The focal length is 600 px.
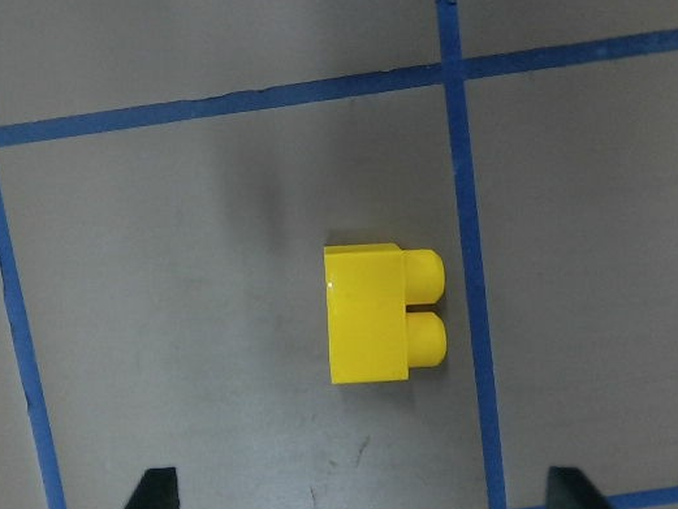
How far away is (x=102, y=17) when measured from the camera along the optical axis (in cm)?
29.0

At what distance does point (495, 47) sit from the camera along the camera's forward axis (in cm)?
29.7

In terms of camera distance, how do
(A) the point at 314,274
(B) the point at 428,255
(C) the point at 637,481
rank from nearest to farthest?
(B) the point at 428,255
(A) the point at 314,274
(C) the point at 637,481

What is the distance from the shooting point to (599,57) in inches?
11.79

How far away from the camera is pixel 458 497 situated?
33.1cm

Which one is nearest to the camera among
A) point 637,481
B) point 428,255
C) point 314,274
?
point 428,255

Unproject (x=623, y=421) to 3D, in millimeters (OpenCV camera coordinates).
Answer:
(152, 89, 327)

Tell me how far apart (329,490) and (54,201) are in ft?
0.690

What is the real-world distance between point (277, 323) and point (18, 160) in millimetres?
154

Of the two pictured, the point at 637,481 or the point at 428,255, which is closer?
the point at 428,255

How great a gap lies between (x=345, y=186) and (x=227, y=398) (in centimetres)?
12.8

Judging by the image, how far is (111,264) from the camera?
0.307 meters

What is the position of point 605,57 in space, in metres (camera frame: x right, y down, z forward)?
(0.130, -0.096, 0.300)

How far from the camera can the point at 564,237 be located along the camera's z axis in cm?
31.1

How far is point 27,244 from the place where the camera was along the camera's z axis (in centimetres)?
30.4

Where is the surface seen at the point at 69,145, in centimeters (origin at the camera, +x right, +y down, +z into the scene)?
(-13.4, -5.5, 29.7)

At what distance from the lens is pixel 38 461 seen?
12.64 inches

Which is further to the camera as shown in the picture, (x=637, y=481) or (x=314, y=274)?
(x=637, y=481)

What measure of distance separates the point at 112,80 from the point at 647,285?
28.9cm

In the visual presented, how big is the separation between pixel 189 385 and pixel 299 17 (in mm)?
196

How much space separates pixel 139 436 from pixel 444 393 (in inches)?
6.49

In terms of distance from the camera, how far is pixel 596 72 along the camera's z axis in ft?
0.985

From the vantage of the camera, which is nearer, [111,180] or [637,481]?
[111,180]
